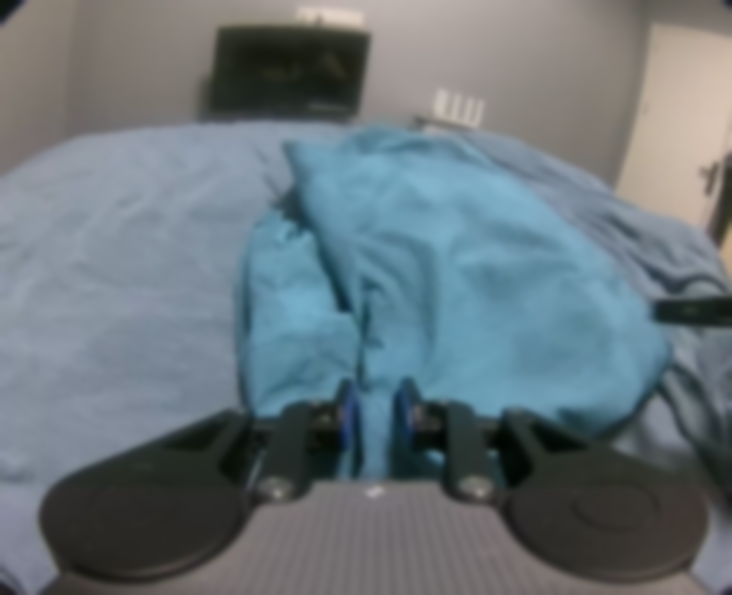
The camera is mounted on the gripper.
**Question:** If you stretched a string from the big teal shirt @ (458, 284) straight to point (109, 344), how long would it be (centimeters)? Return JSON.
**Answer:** {"result_cm": 21.1}

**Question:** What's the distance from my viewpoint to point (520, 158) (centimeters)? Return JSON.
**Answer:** {"result_cm": 72.9}

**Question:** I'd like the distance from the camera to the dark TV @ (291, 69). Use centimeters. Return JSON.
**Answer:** {"result_cm": 117.6}

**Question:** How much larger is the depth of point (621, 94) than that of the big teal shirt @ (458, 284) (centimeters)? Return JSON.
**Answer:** {"result_cm": 133.2}

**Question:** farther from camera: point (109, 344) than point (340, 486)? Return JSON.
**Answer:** {"result": true}

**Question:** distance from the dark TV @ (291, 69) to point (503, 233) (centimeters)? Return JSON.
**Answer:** {"result_cm": 142.1}

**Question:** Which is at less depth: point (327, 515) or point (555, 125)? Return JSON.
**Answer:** {"result": "point (327, 515)"}

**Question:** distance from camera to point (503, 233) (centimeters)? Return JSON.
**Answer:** {"result_cm": 21.8}

